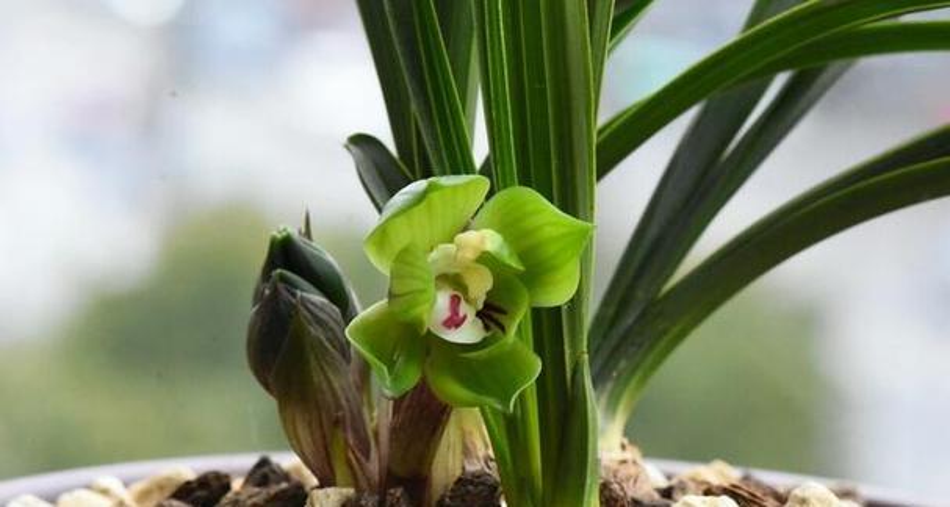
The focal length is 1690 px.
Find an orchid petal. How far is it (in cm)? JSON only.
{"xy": [424, 216], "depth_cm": 25.7}
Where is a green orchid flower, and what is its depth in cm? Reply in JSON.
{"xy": [465, 288], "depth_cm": 26.3}
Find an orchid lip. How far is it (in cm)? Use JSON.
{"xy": [456, 318], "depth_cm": 25.9}
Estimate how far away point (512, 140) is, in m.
0.276
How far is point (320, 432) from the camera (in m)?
0.303
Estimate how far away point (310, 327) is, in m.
0.293
